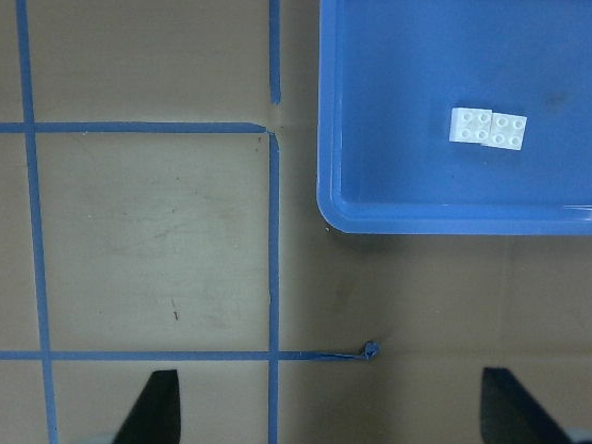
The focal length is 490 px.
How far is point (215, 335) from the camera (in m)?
0.524
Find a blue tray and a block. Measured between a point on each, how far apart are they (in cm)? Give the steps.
Blue tray: at (506, 27), depth ≈ 47.4 cm
Block: at (470, 122), depth ≈ 46.8 cm
Offset in the image plane ≈ 10.1 cm
Depth offset = 47.4 - 46.8 = 0.6 cm
Straight-line distance = √(offset in the image plane² + depth offset²) = √(10.1² + 0.6²) = 10.1 cm
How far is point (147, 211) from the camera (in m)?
0.505
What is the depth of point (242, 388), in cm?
53.3
